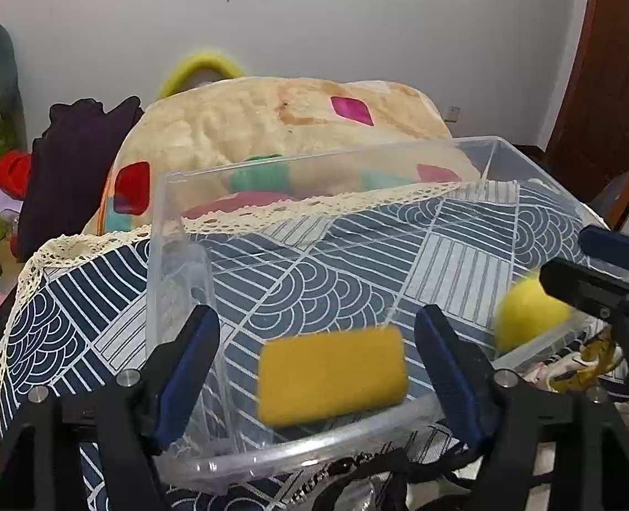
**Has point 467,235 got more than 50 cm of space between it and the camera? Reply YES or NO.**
NO

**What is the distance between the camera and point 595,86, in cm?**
Around 130.6 cm.

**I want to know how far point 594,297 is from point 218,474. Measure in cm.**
Roughly 14.7 cm in a straight line.

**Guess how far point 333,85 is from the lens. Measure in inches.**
It's about 27.3 in away.

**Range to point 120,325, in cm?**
19.4 cm or so.

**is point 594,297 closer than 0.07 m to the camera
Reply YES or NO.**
NO

